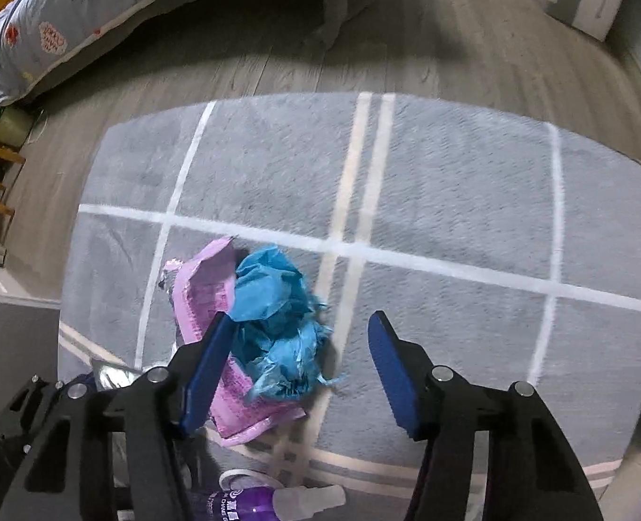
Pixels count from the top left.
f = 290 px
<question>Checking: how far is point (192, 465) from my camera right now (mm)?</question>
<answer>about 149mm</answer>
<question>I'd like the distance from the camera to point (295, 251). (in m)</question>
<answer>about 0.159m</answer>
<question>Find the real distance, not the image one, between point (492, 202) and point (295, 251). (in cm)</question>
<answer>about 11.6cm</answer>
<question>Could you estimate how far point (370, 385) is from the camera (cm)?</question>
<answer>about 14.0cm</answer>
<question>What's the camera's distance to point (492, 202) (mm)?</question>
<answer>about 139mm</answer>
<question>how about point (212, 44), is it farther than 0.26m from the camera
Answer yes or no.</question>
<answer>yes</answer>
